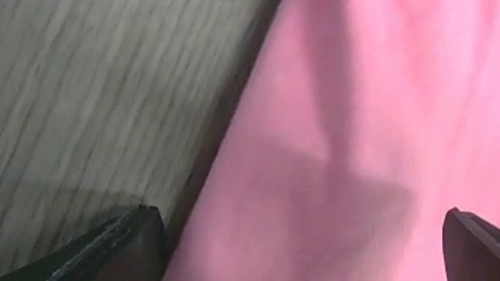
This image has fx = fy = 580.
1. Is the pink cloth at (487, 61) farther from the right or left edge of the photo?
left
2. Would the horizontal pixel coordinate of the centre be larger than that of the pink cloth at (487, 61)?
no
